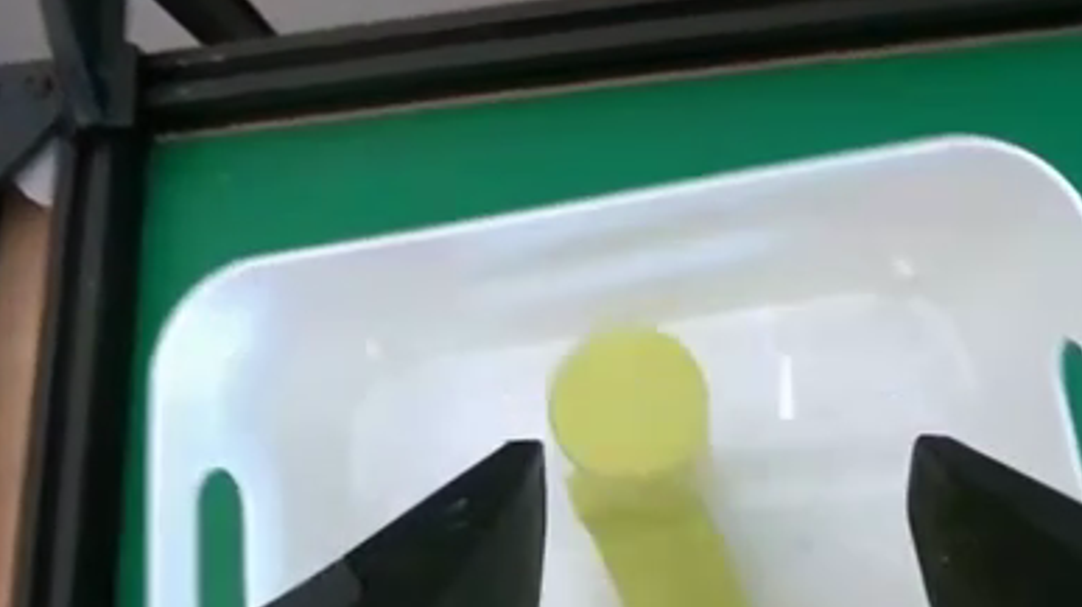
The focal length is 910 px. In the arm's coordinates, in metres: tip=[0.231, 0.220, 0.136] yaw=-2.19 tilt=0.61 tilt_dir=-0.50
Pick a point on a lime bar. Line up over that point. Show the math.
Lime bar: at (683, 597)
Going straight down, the gripper lands at: (726, 531)
Error right in the picture ~ -0.011 m
Error up in the picture ~ -0.017 m
Picture right, in the arm's axes = (cos(yaw), sin(yaw)) = (cos(-2.19), sin(-2.19)) = (-0.580, -0.814)
Picture up, in the arm's axes = (-sin(yaw), cos(yaw)) = (0.814, -0.580)
Move = error right * picture right + error up * picture up = -0.011 * (-0.580, -0.814) + (-0.017) * (0.814, -0.580) = (-0.007, 0.019) m
Goal = tip + move = (0.231, 0.220) + (-0.007, 0.019) = (0.224, 0.239) m
Length of the move = sqrt((-0.007)**2 + 0.019**2) = 0.02025 m
Lined up before the move (within 0.02 m)? 0.02025 >= 0.02, so no
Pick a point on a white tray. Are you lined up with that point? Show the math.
White tray: at (303, 418)
Going straight down, the gripper lands at: (726, 531)
Error right in the picture ~ -0.111 m
Error up in the picture ~ 0.029 m
Picture right, in the arm's axes = (cos(yaw), sin(yaw)) = (cos(-2.19), sin(-2.19)) = (-0.580, -0.814)
Picture up, in the arm's axes = (-sin(yaw), cos(yaw)) = (0.814, -0.580)
Move = error right * picture right + error up * picture up = -0.111 * (-0.580, -0.814) + 0.029 * (0.814, -0.580) = (0.088, 0.074) m
Goal = tip + move = (0.231, 0.220) + (0.088, 0.074) = (0.319, 0.294) m
Length of the move = sqrt(0.088**2 + 0.074**2) = 0.115 m
Lined up (within 0.02 m)? 0.115 >= 0.02, so no
